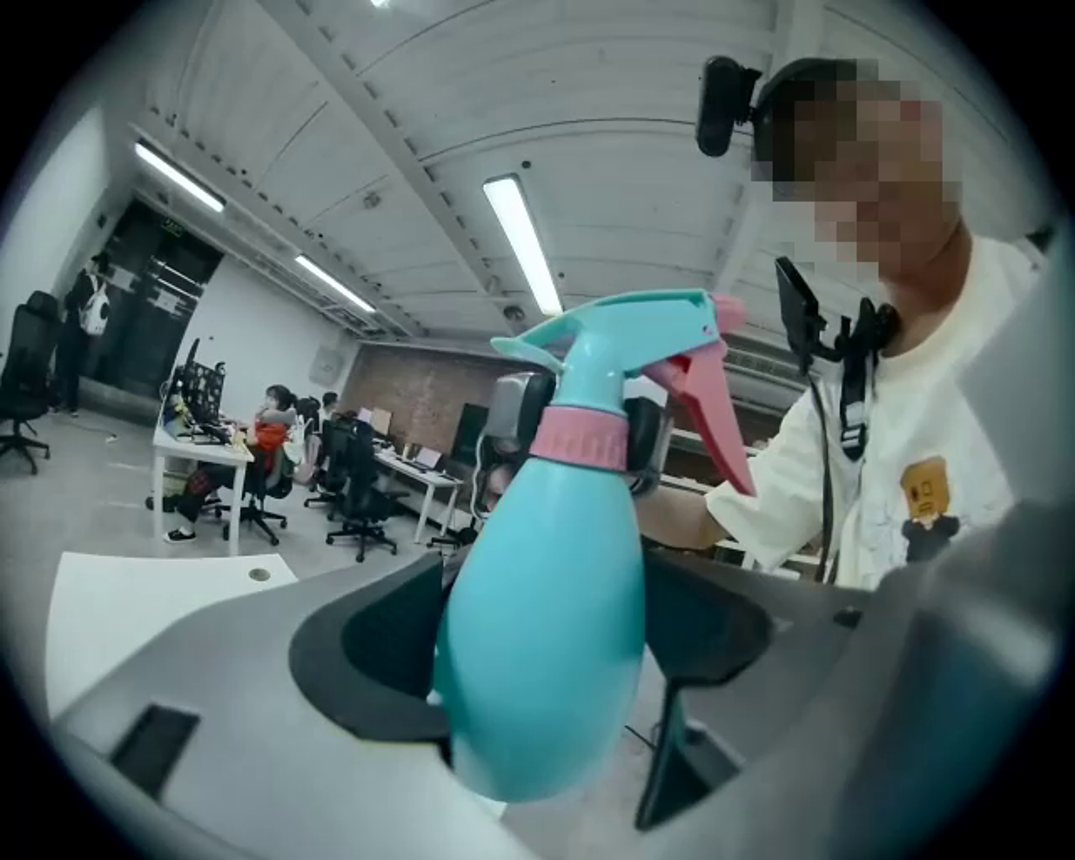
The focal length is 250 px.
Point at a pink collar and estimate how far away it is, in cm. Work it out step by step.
Position in the image: (587, 437)
Endpoints: (535, 430), (627, 443)
Size in the image = sqrt((627 - 535)^2 + (443 - 430)^2) = 93 px
Actual size ≈ 3.0 cm
Depth = focal length * actual size / size in the image = 250 * 3.0 / 93 = 8.1 cm
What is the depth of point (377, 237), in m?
2.14
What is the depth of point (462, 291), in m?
2.94
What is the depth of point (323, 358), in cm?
402.6
